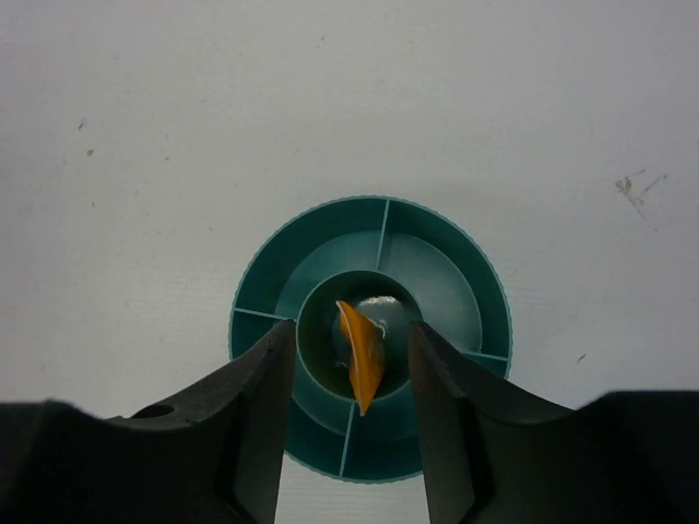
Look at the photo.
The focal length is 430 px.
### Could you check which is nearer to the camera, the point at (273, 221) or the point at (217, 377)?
the point at (217, 377)

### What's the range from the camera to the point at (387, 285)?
~21.3cm

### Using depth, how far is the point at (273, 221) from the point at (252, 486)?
~26.5cm

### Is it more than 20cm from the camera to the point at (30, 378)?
yes

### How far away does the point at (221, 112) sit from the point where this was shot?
~35.5cm

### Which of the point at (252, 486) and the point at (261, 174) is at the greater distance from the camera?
the point at (261, 174)

